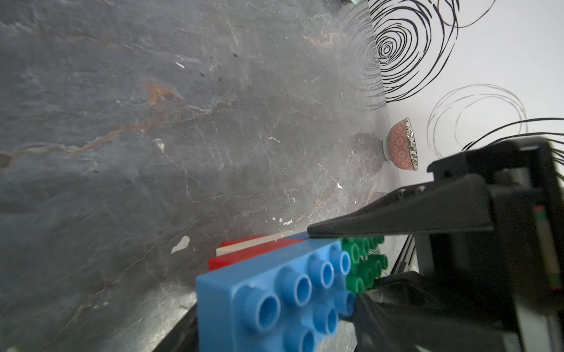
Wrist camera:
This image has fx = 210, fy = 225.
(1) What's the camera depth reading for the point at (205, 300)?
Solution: about 6.1 cm
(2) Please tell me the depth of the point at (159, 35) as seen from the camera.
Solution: about 12.9 cm
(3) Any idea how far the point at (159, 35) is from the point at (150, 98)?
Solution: about 4.0 cm
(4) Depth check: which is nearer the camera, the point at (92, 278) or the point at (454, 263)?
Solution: the point at (92, 278)
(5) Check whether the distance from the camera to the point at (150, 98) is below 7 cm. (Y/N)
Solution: N
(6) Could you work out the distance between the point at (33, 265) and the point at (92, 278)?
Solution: about 1.9 cm
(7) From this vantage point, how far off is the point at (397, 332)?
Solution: about 6.8 cm
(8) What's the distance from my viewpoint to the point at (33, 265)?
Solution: about 7.7 cm
